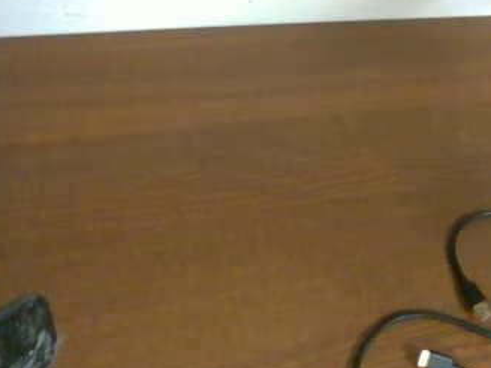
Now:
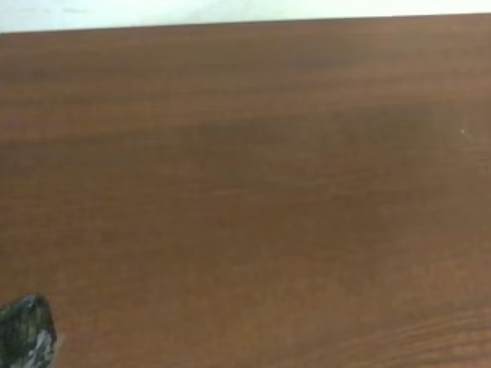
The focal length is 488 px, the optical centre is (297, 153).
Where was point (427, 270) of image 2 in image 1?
[426, 272]
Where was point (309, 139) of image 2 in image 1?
[308, 142]
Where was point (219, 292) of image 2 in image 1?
[219, 294]
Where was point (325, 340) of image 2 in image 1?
[325, 342]
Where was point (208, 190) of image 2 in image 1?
[209, 193]
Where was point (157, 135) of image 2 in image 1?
[158, 138]
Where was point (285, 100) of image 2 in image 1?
[285, 104]
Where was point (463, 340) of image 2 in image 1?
[462, 342]
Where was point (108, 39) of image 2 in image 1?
[109, 43]
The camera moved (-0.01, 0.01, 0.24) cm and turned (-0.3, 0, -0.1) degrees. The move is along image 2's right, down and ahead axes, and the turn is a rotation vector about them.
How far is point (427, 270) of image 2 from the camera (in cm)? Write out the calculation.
Match in image 1: (426, 272)
Lens distortion: small
With the camera's turn undone = (426, 272) rotated by (0.3, 0, 0.1) degrees = (426, 270)
Parallax in x = 426 − 427 = -1 px, too small to triangulate
Depth ≈ 43.2 cm
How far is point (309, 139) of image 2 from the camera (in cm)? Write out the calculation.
Match in image 1: (308, 142)
Lens distortion: small
With the camera's turn undone = (308, 142) rotated by (0.3, 0, 0.1) degrees = (308, 139)
Parallax in x = 308 − 309 = -1 px, too small to triangulate
Depth ≈ 50.0 cm
